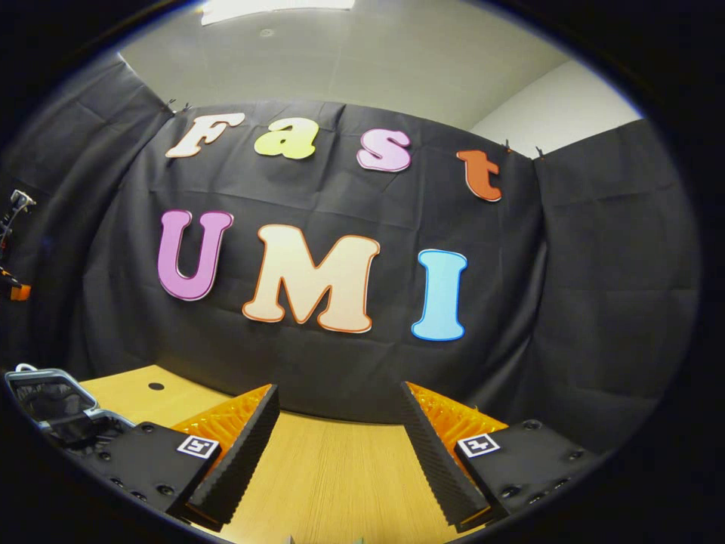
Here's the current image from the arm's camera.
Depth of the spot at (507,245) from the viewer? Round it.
It's roughly 30 inches from the lens.
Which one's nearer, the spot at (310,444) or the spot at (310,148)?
The spot at (310,444) is nearer.
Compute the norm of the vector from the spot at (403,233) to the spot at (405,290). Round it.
Somewhere around 8 inches.
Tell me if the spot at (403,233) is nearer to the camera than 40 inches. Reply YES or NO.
YES.
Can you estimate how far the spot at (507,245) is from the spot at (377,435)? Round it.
Best guess: 33 inches.
